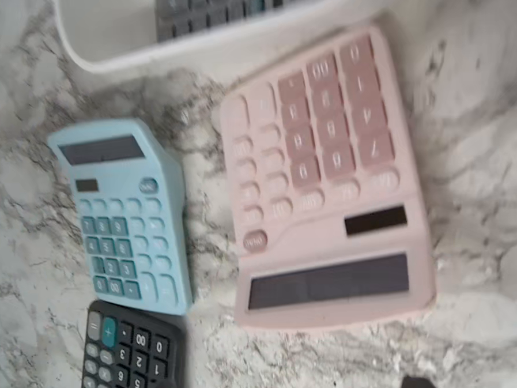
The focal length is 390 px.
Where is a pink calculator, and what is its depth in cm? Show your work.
Position in the image: (333, 243)
Endpoints: (299, 53), (340, 326)
Size in the image = √((340 - 299)² + (326 - 53)²) = 276 px
Physical size ≈ 14.5 cm
Depth = focal length · physical size / size in the image = 390 · 14.5 / 276 = 20.5 cm
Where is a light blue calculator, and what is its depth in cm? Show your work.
Position in the image: (125, 176)
Endpoints: (103, 120), (164, 312)
Size in the image = √((164 - 103)² + (312 - 120)²) = 201 px
Physical size ≈ 14.5 cm
Depth = focal length · physical size / size in the image = 390 · 14.5 / 201 = 28.1 cm
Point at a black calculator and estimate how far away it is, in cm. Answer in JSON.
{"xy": [134, 344], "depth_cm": 32.4}
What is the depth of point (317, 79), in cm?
22.1
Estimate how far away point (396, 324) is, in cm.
22.5
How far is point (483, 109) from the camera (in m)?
0.193
